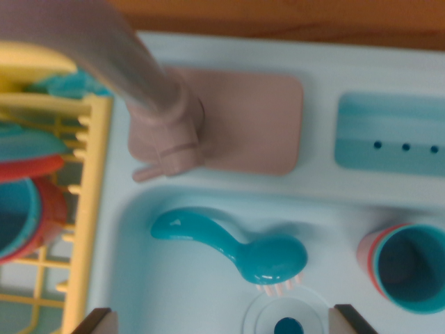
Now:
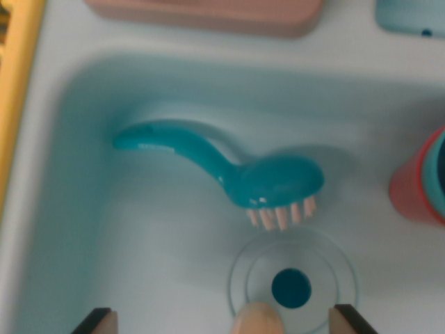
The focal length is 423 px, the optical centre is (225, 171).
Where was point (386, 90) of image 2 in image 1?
[346, 202]
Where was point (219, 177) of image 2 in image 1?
[232, 256]
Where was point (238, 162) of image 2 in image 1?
[244, 240]
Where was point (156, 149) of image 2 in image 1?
[184, 238]
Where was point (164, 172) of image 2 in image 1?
[188, 248]
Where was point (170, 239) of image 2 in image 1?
[196, 299]
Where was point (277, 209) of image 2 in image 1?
[275, 285]
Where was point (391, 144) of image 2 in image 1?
[356, 221]
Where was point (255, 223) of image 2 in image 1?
[260, 289]
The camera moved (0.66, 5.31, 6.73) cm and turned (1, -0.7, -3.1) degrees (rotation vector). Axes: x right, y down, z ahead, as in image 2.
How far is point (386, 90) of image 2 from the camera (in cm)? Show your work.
Same point in image 1: (346, 202)
Lens distortion: small
Without the rotation = (346, 202) rotated by (-1, 0.7, 3.1) degrees = (350, 216)
Disparity in y = 216 - 90 = 126 px
Pixels from centre = 216 - 171 = 45 px
Depth = (focal length * move down - pixels from centre * move ahead) / disparity = (423 * 5.31 - 45 * 6.73) / 126 = (2246.13 - 302.85) / 126 = 1943.28 / 126 = 15.4 cm
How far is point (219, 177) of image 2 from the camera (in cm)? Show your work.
Same point in image 1: (232, 256)
Lens distortion: small
Without the rotation = (232, 256) rotated by (-1, 0.7, 3.1) degrees = (232, 264)
Disparity in y = 264 - 177 = 87 px
Pixels from centre = 264 - 171 = 93 px
Depth = (focal length * move down - pixels from centre * move ahead) / disparity = (423 * 5.31 - 93 * 6.73) / 87 = (2246.13 - 625.89) / 87 = 1620.24 / 87 = 18.6 cm
